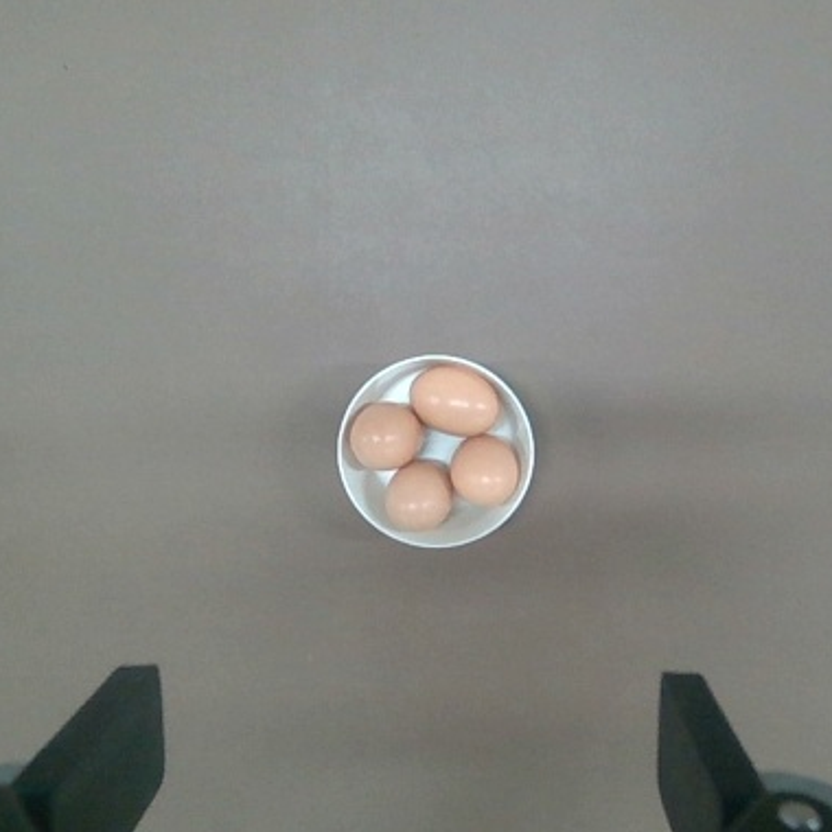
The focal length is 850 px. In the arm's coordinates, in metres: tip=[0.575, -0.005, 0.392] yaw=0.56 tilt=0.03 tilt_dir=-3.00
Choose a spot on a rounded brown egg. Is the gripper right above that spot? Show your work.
Rounded brown egg: pixel (388, 434)
Going straight down, the gripper lands at: (466, 422)
Gap right in the picture ~ -0.048 m
Gap up in the picture ~ -0.007 m
Picture right, in the arm's axes = (cos(yaw), sin(yaw)) = (cos(0.56), sin(0.56)) = (0.847, 0.531)
Picture up, in the arm's axes = (-sin(yaw), cos(yaw)) = (-0.531, 0.847)
Move = gap right * picture right + gap up * picture up = -0.048 * (0.847, 0.531) + (-0.007) * (-0.531, 0.847) = (-0.037, -0.031) m
New position = tip + move = (0.575, -0.005) + (-0.037, -0.031) = (0.538, -0.036) m
Length of the move = sqrt((-0.037)**2 + (-0.031)**2) = 0.048 m
Lined up (within 0.02 m)? 0.048 >= 0.02, so no
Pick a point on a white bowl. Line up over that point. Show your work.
White bowl: pixel (471, 522)
Going straight down, the gripper lands at: (466, 422)
Gap right in the picture ~ 0.002 m
Gap up in the picture ~ -0.063 m
Picture right, in the arm's axes = (cos(yaw), sin(yaw)) = (cos(0.56), sin(0.56)) = (0.847, 0.531)
Picture up, in the arm's axes = (-sin(yaw), cos(yaw)) = (-0.531, 0.847)
Move = gap right * picture right + gap up * picture up = 0.002 * (0.847, 0.531) + (-0.063) * (-0.531, 0.847) = (0.035, -0.052) m
New position = tip + move = (0.575, -0.005) + (0.035, -0.052) = (0.610, -0.057) m
Length of the move = sqrt(0.035**2 + (-0.052)**2) = 0.063 m
Lined up to begin with (within 0.02 m)? 0.063 >= 0.02, so no
